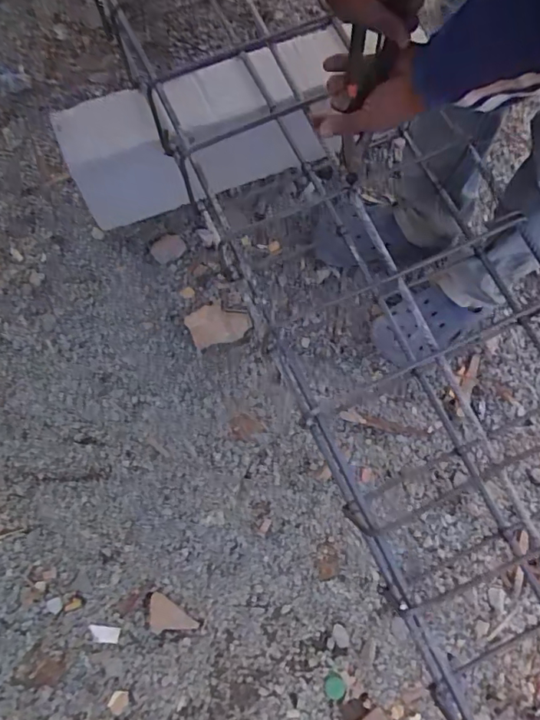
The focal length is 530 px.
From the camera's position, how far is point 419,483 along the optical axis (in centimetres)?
87.1

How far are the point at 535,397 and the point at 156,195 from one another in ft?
2.442

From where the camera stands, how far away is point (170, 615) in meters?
0.800

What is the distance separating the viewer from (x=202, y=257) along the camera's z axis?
0.969 meters

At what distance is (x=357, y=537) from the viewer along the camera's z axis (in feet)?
2.767

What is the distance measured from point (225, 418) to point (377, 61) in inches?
22.10

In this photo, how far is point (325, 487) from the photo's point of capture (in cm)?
86.4

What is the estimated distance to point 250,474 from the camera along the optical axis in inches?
34.13

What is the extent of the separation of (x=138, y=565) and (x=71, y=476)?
182 millimetres

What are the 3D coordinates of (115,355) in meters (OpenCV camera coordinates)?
(-0.271, -0.009, 0.926)

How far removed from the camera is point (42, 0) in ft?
3.620

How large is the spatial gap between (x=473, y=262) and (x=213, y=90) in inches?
18.73

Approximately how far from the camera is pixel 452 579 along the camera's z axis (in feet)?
2.727

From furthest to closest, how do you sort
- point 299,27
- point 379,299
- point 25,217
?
1. point 25,217
2. point 299,27
3. point 379,299

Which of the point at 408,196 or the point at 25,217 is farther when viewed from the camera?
the point at 25,217

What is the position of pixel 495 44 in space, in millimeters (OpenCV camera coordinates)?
(182, -255, 427)

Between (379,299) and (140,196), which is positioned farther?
(140,196)

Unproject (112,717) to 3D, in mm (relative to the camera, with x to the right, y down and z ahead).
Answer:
(-225, 511, 757)

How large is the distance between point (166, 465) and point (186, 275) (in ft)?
1.118

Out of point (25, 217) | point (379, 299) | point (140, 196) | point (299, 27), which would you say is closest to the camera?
point (379, 299)

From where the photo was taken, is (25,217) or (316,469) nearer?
(316,469)

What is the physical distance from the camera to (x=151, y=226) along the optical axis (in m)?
0.987

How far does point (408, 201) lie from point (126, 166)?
1.550 ft
